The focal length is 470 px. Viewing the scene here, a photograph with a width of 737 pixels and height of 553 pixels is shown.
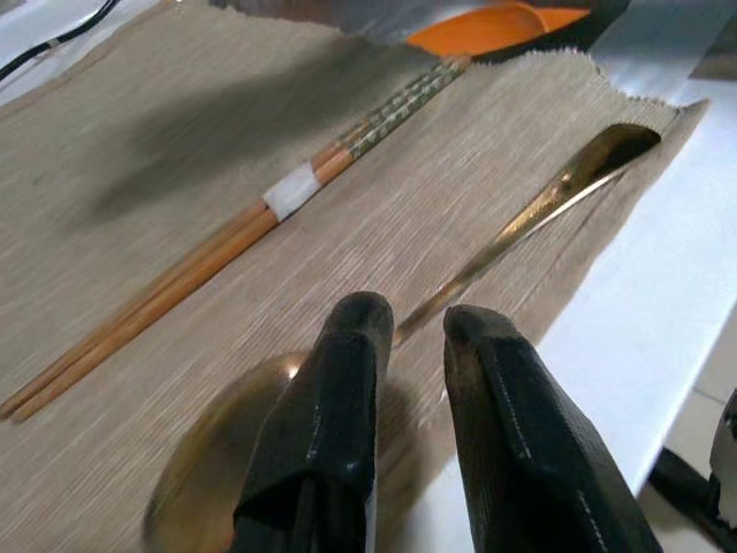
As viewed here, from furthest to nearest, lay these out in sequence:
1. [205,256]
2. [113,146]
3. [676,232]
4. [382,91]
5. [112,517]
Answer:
[113,146], [382,91], [205,256], [676,232], [112,517]

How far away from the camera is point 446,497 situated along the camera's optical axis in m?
0.108

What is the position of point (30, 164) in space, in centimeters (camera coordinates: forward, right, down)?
(26.0, -19.2, -6.6)

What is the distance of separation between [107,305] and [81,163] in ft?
0.382

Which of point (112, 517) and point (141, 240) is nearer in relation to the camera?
point (112, 517)

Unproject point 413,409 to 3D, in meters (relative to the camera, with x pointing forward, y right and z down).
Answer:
(0.119, 0.011, 0.033)

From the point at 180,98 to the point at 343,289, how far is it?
18.9cm

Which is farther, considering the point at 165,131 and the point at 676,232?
the point at 165,131

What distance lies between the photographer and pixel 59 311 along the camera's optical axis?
181mm

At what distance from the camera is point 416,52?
9.13 inches

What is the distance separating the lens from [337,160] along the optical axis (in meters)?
0.190

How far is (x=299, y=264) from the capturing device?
162 millimetres

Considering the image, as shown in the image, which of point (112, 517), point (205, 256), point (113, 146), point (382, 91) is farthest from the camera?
point (113, 146)

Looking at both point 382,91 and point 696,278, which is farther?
point 382,91

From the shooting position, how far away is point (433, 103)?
19.8 cm

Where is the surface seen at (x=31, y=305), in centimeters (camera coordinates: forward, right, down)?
(18.7, -13.7, 1.0)

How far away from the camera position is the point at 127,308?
0.170m

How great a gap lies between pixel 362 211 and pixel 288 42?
0.542 ft

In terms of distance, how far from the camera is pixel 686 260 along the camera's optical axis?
0.139 metres

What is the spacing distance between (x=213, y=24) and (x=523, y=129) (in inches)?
9.90

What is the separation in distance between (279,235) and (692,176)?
146 millimetres

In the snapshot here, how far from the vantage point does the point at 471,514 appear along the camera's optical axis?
78 millimetres

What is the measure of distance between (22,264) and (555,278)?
220 millimetres
